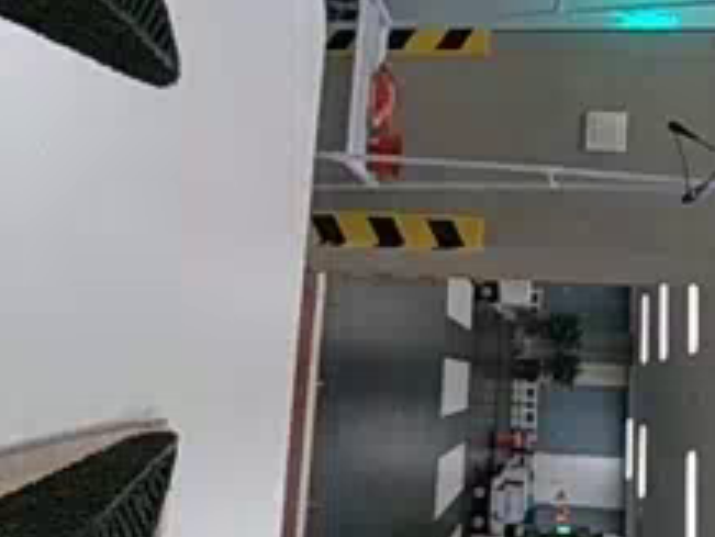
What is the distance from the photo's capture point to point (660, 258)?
2184 mm

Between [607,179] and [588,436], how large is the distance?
10105 mm

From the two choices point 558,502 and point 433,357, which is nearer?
point 433,357

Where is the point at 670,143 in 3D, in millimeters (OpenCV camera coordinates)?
(945, -379, 2041)

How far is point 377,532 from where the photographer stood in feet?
14.379

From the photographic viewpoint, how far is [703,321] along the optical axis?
7370 mm

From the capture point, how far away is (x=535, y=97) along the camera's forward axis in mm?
2188

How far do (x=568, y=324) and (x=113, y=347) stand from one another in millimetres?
11866

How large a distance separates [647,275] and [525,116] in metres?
0.815

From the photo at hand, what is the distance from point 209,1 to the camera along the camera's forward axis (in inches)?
18.76

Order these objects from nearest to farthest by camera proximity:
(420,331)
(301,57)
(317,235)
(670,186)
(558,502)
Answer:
(301,57) < (670,186) < (317,235) < (420,331) < (558,502)

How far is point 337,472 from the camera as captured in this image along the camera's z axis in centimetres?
360.6

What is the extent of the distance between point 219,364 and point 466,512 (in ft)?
28.659

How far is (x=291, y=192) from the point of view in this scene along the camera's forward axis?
62.7 cm

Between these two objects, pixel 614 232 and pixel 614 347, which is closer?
pixel 614 232

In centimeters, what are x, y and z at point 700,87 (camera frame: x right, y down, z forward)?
(104.3, -55.4, 204.1)

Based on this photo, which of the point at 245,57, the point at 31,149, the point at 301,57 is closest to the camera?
the point at 31,149

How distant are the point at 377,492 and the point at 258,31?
4.103 meters

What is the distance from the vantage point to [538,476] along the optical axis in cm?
1148.7

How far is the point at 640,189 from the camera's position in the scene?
2000 mm

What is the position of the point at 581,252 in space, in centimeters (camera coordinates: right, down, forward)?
(70.7, -5.2, 217.4)

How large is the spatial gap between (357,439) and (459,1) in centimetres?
241.9

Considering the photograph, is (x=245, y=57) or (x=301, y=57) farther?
(x=301, y=57)
